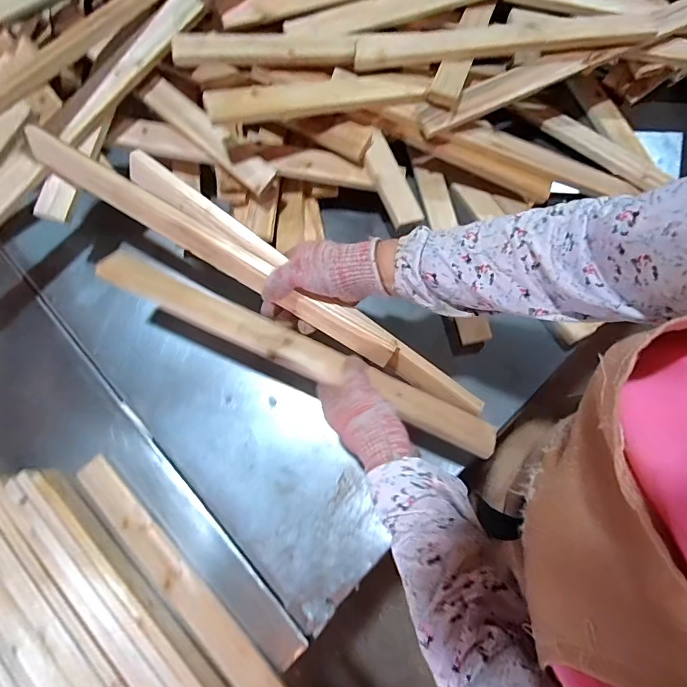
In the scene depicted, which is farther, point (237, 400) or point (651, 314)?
point (237, 400)

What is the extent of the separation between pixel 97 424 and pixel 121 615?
0.824 feet

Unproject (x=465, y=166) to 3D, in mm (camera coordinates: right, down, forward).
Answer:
(176, -254, 603)

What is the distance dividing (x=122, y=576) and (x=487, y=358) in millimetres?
545

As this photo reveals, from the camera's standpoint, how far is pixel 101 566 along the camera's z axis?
0.51 metres

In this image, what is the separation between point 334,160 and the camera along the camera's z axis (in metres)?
0.59

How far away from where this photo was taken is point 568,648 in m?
0.22

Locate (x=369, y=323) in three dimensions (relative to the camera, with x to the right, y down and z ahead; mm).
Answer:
(29, -23, 473)

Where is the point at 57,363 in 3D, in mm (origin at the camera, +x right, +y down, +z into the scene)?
(-428, 29, 629)

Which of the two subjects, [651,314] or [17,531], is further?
[17,531]

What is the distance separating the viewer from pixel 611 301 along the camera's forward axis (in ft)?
1.06

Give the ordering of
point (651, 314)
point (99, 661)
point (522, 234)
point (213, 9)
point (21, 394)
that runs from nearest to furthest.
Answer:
1. point (651, 314)
2. point (522, 234)
3. point (99, 661)
4. point (213, 9)
5. point (21, 394)

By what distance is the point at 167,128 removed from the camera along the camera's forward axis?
0.57 meters

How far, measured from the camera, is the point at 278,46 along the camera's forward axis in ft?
1.82

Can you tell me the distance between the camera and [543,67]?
582 mm

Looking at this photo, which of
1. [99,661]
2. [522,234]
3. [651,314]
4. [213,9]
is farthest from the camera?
[213,9]

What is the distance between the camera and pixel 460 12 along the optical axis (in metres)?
0.61

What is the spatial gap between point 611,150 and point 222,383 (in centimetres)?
66.7

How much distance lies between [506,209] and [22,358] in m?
0.76

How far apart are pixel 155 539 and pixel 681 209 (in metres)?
0.62

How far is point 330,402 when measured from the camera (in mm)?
471

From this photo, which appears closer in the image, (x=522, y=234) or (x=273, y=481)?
(x=522, y=234)

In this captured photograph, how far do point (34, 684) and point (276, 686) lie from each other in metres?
0.27
